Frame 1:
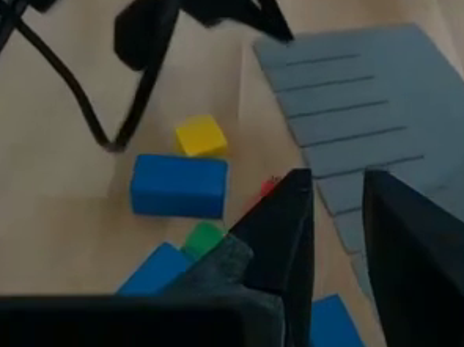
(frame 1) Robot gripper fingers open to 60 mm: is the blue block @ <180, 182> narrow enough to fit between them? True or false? True
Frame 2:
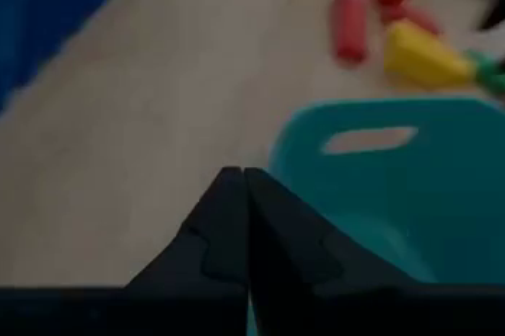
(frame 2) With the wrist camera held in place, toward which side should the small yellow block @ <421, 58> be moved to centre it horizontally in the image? Left
